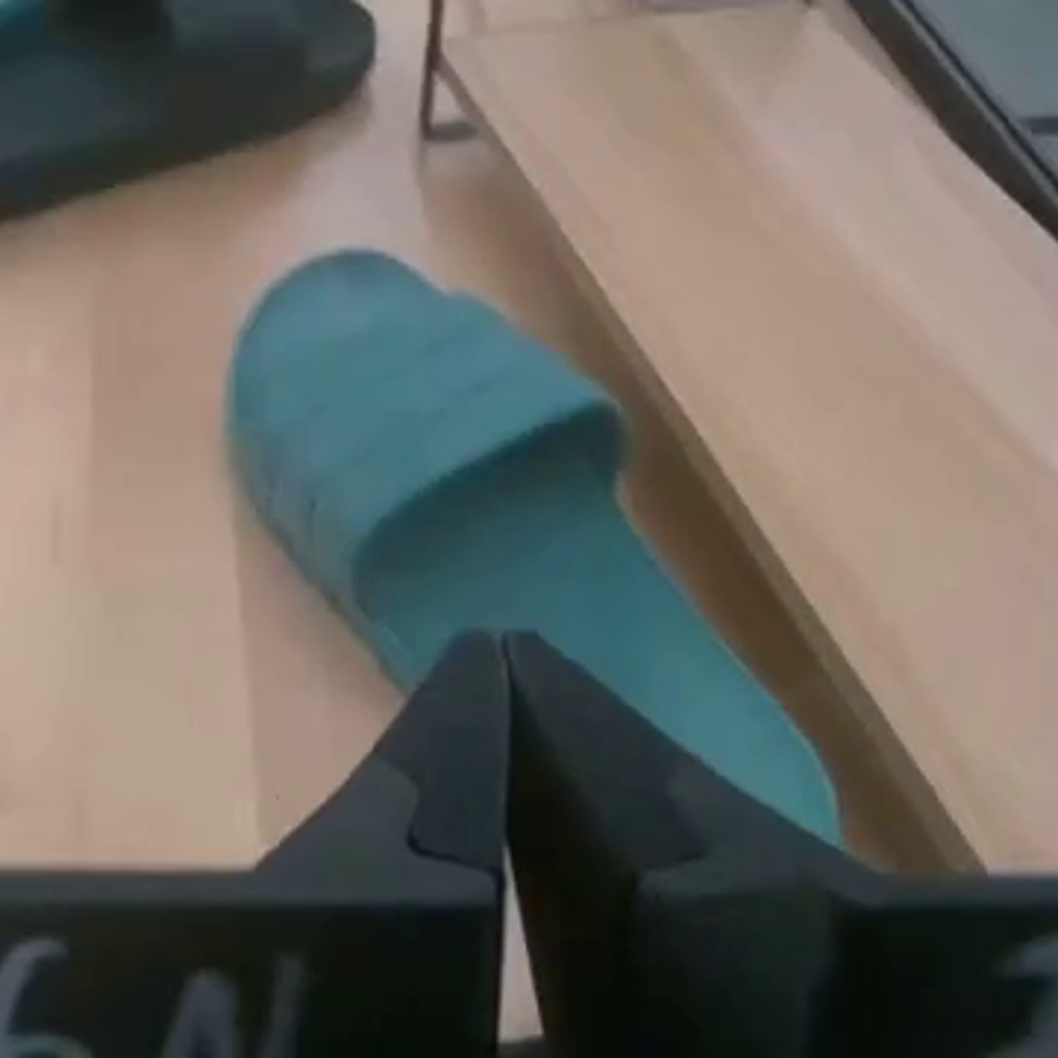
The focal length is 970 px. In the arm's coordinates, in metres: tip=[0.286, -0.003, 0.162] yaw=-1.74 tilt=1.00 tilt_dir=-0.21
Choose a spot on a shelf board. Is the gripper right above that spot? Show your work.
Shelf board: pixel (891, 445)
Spot straight below the gripper: (412, 996)
Error right in the image ≈ 0.154 m
Error up in the image ≈ 0.158 m
Image right, in the arm's axes = (cos(yaw), sin(yaw)) = (cos(-1.74), sin(-1.74)) = (-0.168, -0.986)
Image up, in the arm's axes = (-sin(yaw), cos(yaw)) = (0.986, -0.168)
Move = error right × image right + error up × image up = 0.154 × (-0.168, -0.986) + 0.158 × (0.986, -0.168) = (0.130, -0.178) m
Goal = tip + move = (0.286, -0.003) + (0.130, -0.178) = (0.416, -0.181) m
Length of the move = √(0.130² + (-0.178)²) = 0.220 m
Lined up (within 0.02 m)? 0.220 ≥ 0.02, so no
